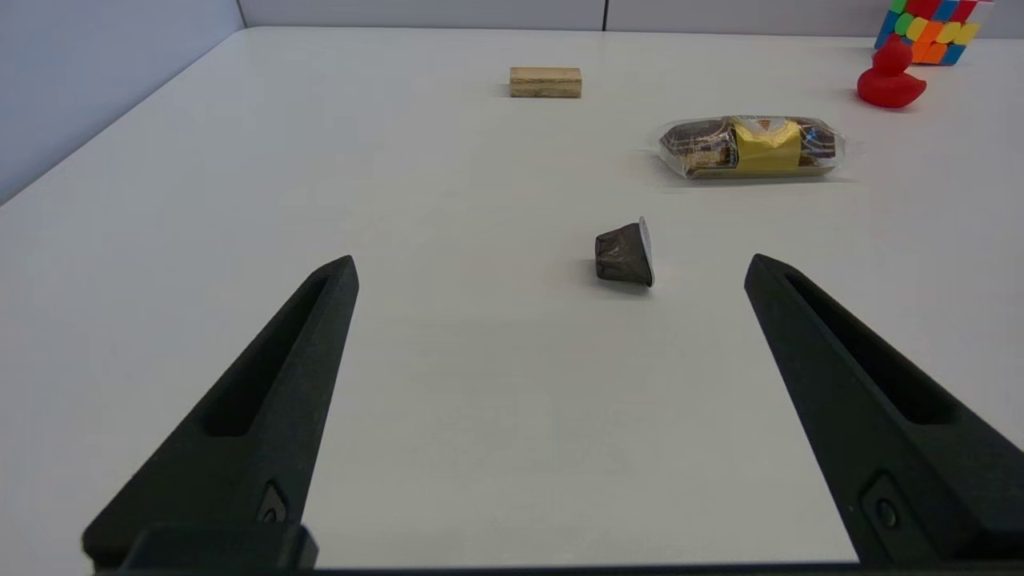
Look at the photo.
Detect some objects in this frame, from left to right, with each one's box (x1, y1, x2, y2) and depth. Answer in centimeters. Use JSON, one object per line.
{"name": "wooden block", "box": [510, 67, 582, 98], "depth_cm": 42.3}
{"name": "brown coffee capsule", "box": [595, 218, 654, 286], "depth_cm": 25.4}
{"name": "packaged chocolate cake", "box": [658, 116, 845, 178], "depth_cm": 32.6}
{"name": "red rubber duck", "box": [858, 39, 926, 109], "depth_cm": 41.7}

